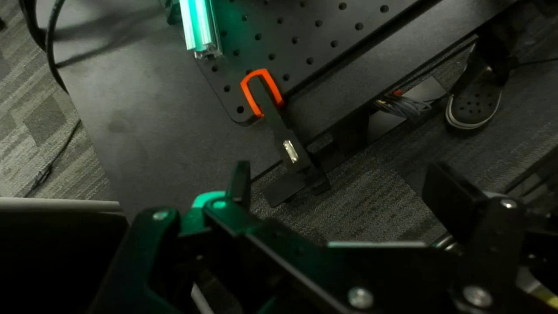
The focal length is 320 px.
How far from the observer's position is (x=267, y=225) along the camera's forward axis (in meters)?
0.096

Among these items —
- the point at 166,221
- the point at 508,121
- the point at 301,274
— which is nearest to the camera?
the point at 301,274

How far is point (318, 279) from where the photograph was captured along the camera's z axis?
0.072 meters

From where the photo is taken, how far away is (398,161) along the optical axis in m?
1.023

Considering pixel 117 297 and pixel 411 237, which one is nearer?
pixel 117 297

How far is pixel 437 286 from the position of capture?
7.6cm

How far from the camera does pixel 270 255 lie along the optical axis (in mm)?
83

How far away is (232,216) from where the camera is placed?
0.353 ft

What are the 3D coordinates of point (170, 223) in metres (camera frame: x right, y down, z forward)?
(-0.035, 0.021, 0.103)

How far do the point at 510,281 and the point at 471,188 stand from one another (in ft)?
0.200

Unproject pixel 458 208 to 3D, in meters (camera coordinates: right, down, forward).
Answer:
(0.073, 0.021, 0.131)

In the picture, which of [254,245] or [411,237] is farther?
[411,237]

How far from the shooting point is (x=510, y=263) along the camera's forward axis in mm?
79

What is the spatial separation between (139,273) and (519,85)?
1176 mm

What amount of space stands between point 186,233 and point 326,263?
0.055 meters

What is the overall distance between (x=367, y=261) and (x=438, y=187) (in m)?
0.078

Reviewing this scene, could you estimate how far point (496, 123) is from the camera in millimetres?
953
